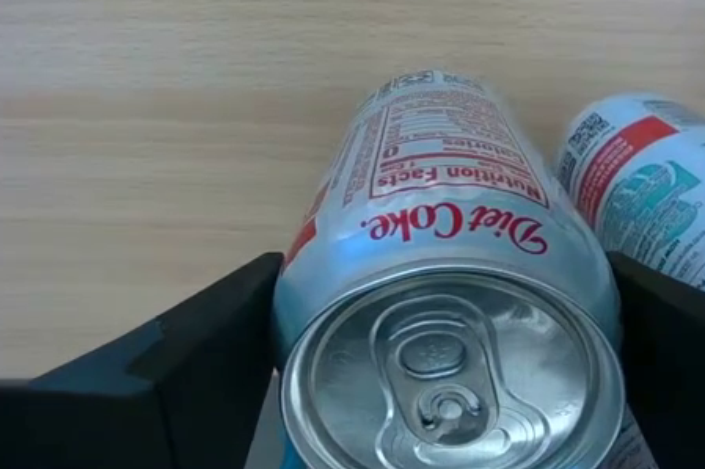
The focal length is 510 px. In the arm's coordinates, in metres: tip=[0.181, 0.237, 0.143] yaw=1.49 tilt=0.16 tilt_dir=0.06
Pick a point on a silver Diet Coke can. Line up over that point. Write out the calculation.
Silver Diet Coke can: pixel (443, 305)
Going straight down, the gripper lands at: (449, 282)
Error right in the image ≈ -0.004 m
Error up in the image ≈ 0.018 m (as if seen from straight overhead; perspective puts the point's pixel below the landing spot)
Image right, in the arm's axes = (cos(yaw), sin(yaw)) = (cos(1.49), sin(1.49)) = (0.081, 0.997)
Image up, in the arm's axes = (-sin(yaw), cos(yaw)) = (-0.997, 0.081)
Move = error right × image right + error up × image up = -0.004 × (0.081, 0.997) + 0.018 × (-0.997, 0.081) = (-0.018, -0.003) m
Target = tip + move = (0.181, 0.237) + (-0.018, -0.003) = (0.163, 0.234) m
Length of the move = √((-0.018)² + (-0.003)²) = 0.018 m
Lined up to begin with (within 0.02 m)? 0.018 < 0.02, so yes
